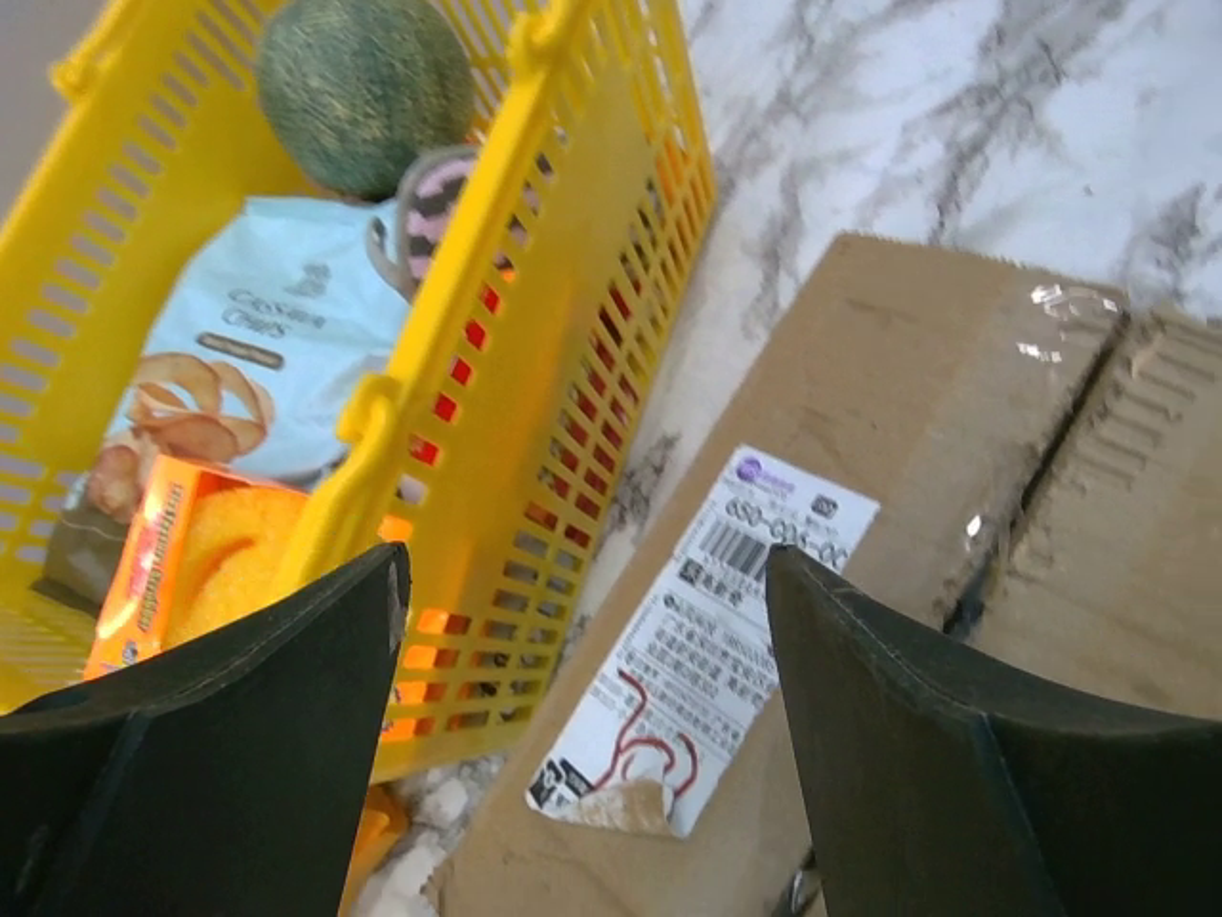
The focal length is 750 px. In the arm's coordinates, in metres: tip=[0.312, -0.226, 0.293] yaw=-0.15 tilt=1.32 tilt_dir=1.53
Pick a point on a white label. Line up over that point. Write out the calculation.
White label: pixel (676, 696)
Spot straight below the gripper: (703, 637)
Gap right in the image ~ -0.009 m
Gap up in the image ~ -0.016 m
Image right, in the arm's axes = (cos(yaw), sin(yaw)) = (cos(-0.15), sin(-0.15)) = (0.989, -0.149)
Image up, in the arm's axes = (-sin(yaw), cos(yaw)) = (0.149, 0.989)
Move = gap right * image right + gap up * image up = -0.009 * (0.989, -0.149) + (-0.016) * (0.149, 0.989) = (-0.011, -0.014) m
New position = tip + move = (0.312, -0.226) + (-0.011, -0.014) = (0.301, -0.240) m
Distance to move = sqrt((-0.011)**2 + (-0.014)**2) = 0.018 m
Already lined up (within 0.02 m)? 0.018 < 0.02, so yes
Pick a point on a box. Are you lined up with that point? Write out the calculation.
Box: pixel (913, 386)
Spot straight below the gripper: (703, 637)
Gap right in the image ~ 0.070 m
Gap up in the image ~ 0.068 m
Image right, in the arm's axes = (cos(yaw), sin(yaw)) = (cos(-0.15), sin(-0.15)) = (0.989, -0.149)
Image up, in the arm's axes = (-sin(yaw), cos(yaw)) = (0.149, 0.989)
Move = gap right * image right + gap up * image up = 0.070 * (0.989, -0.149) + 0.068 * (0.149, 0.989) = (0.079, 0.057) m
New position = tip + move = (0.312, -0.226) + (0.079, 0.057) = (0.391, -0.169) m
Distance to move = sqrt(0.079**2 + 0.057**2) = 0.097 m
Lined up (within 0.02 m)? 0.097 >= 0.02, so no
